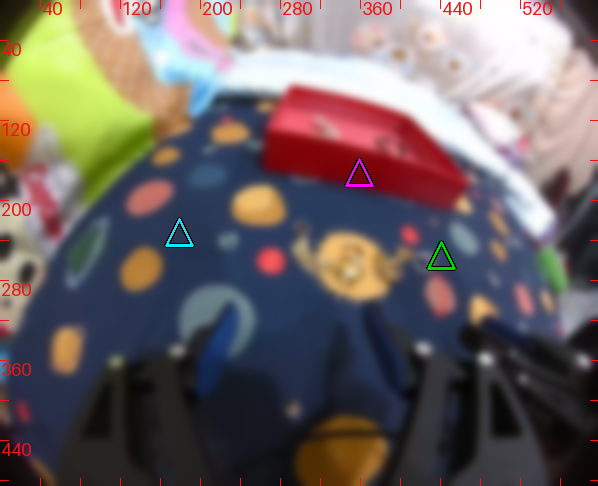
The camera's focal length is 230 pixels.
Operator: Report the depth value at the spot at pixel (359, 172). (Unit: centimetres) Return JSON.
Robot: {"estimate_cm": 22.2}
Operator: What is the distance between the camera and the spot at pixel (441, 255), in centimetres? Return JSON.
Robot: {"estimate_cm": 19.8}
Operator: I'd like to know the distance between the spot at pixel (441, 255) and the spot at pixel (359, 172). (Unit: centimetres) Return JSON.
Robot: {"estimate_cm": 11.9}
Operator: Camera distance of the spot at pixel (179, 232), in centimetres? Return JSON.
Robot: {"estimate_cm": 16.2}
